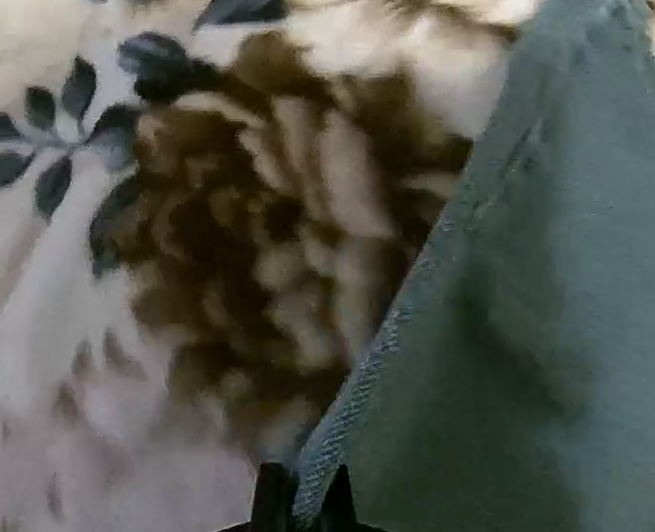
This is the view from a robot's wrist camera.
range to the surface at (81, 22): 0.254 m
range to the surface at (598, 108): 0.212 m
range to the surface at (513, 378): 0.189 m
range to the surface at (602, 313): 0.190 m
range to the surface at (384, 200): 0.219 m
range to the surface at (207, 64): 0.242 m
